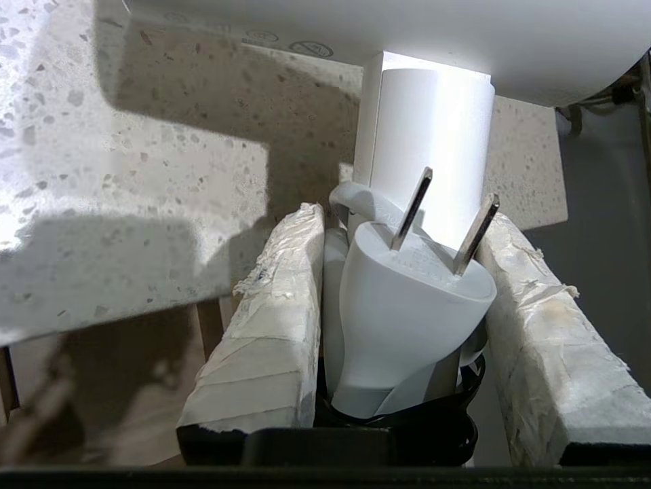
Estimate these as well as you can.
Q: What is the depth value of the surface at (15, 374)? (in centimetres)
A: 57.9 cm.
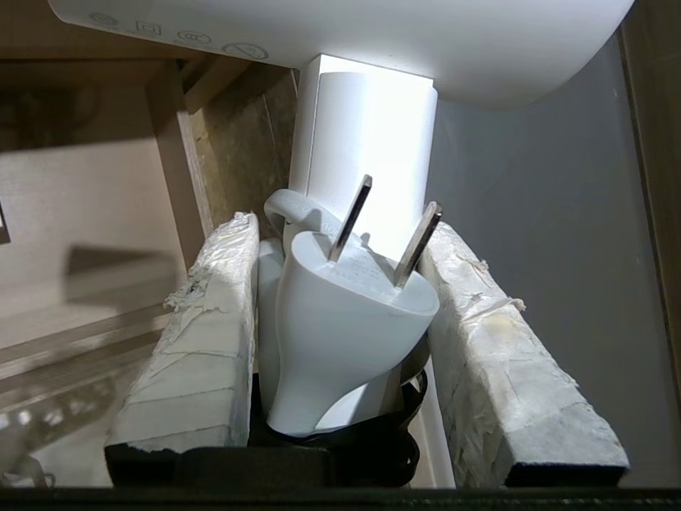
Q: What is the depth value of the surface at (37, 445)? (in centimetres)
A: 79.9 cm.
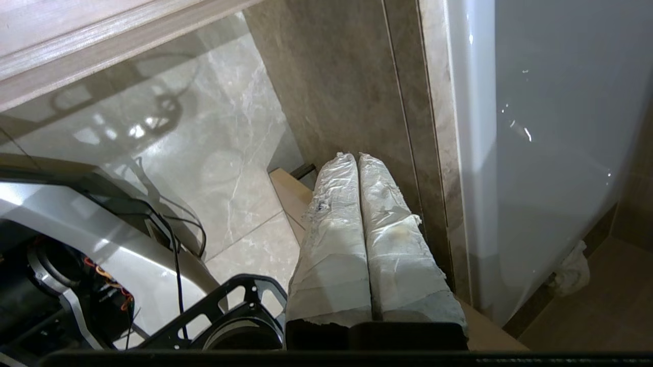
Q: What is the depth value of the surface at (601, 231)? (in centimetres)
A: 114.1 cm.
